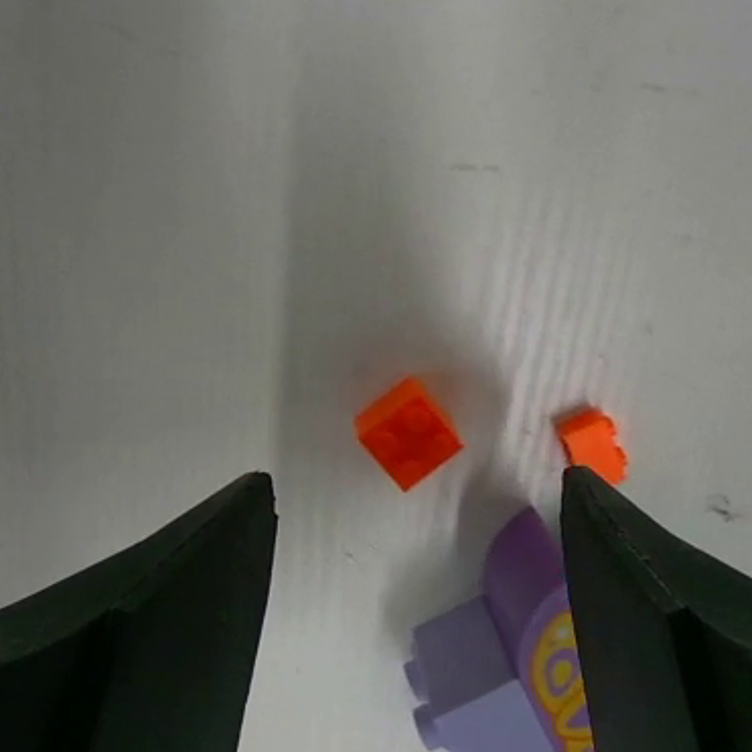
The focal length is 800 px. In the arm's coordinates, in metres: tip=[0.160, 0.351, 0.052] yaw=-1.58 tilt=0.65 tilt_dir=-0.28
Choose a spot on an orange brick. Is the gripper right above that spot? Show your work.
Orange brick: at (408, 434)
Spot straight below the gripper: (407, 464)
Error right in the image ≈ 0.001 m
Error up in the image ≈ 0.006 m
Image right, in the arm's axes = (cos(yaw), sin(yaw)) = (cos(-1.58), sin(-1.58)) = (-0.009, -1.000)
Image up, in the arm's axes = (-sin(yaw), cos(yaw)) = (1.000, -0.009)
Move = error right × image right + error up × image up = 0.001 × (-0.009, -1.000) + 0.006 × (1.000, -0.009) = (0.006, -0.001) m
Goal = tip + move = (0.160, 0.351) + (0.006, -0.001) = (0.166, 0.350) m
Length of the move = √(0.006² + (-0.001)²) = 0.006 m
Lined up (within 0.02 m)? 0.006 < 0.02, so yes
